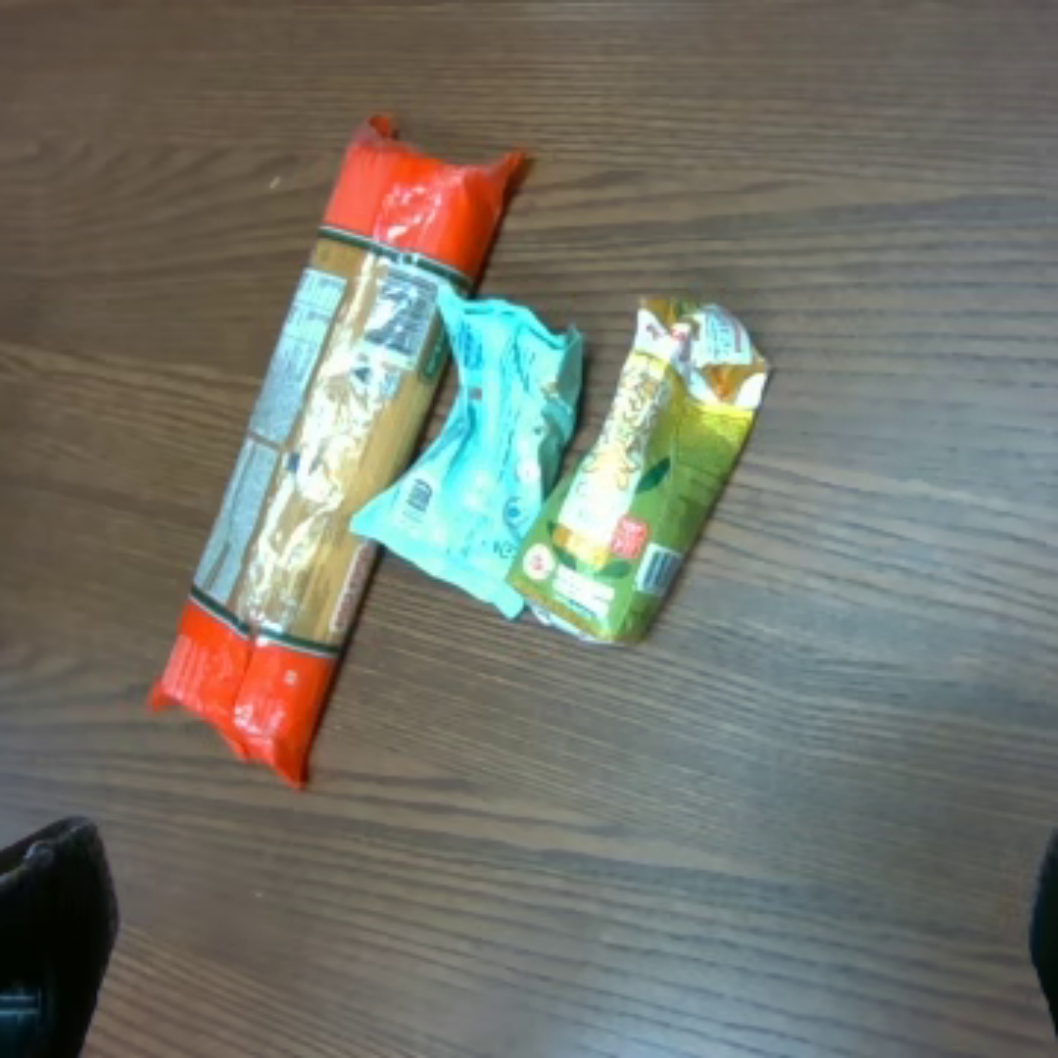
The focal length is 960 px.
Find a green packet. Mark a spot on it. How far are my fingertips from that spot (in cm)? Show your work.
Where the fingertips would meet: at (564, 874), depth ≈ 9.5 cm
Green packet: at (612, 539), depth ≈ 36.7 cm
Ahead = object depth - fingertip depth = 36.7 - 9.5 = 27.2 cm
Right of the fingertips ≈ 1.8 cm
Down from the fingertips ≈ -2.9 cm
Total distance = √(ahead² + right² + down²) = √(27.2² + 1.8² + (-2.9)²) = 27.4 cm
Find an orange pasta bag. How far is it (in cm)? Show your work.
Pixel: (415, 207)
Edges: (226, 742), (432, 160)
Apparent span = √((432 - 226)² + (742 - 160)²) = 617 px
Physical span ≈ 28.1 cm
Depth = focal length · physical span / apparent span = 960 · 28.1 / 617 = 43.7 cm
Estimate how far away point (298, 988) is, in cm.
44.2
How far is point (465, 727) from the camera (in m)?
0.429
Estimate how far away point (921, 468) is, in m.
0.377
